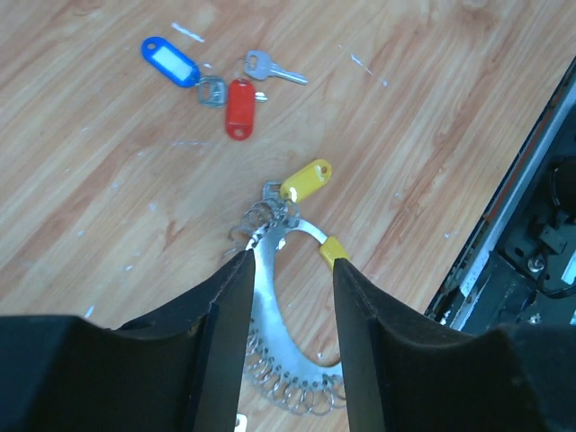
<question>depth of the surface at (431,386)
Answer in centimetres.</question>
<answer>The depth is 5.1 centimetres.</answer>
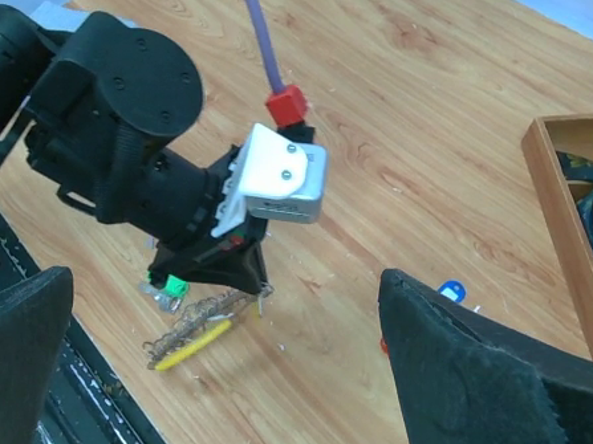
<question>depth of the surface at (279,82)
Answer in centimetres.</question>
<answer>The depth is 29.4 centimetres.</answer>
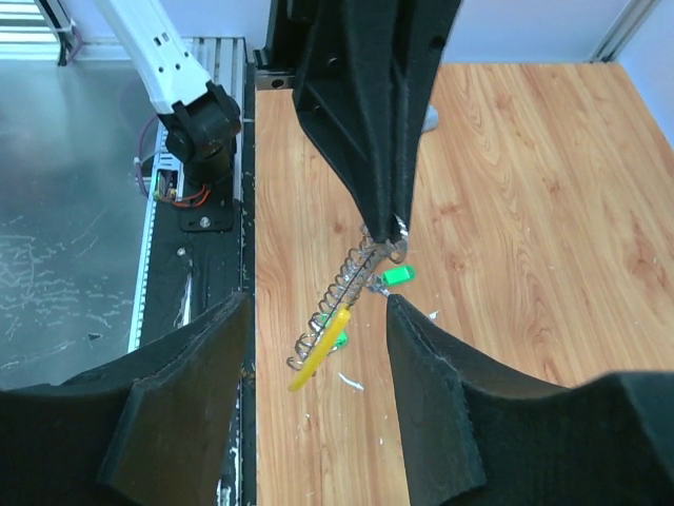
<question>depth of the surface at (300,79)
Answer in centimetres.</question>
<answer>The depth is 18.9 centimetres.</answer>
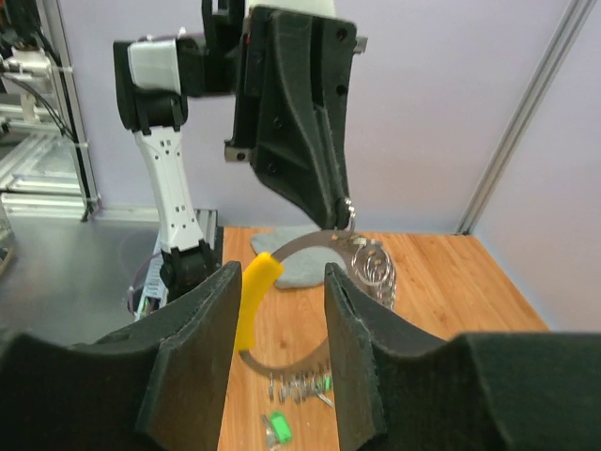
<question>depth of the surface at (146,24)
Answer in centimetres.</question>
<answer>The depth is 67.9 centimetres.</answer>
